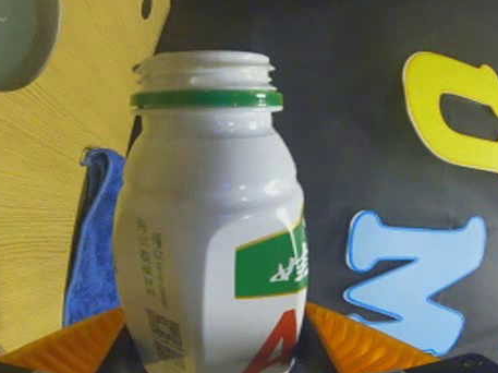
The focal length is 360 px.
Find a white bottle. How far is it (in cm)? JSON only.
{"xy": [210, 259], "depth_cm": 8.5}
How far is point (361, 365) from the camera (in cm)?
8.8
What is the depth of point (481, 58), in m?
0.559
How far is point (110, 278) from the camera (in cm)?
32.4
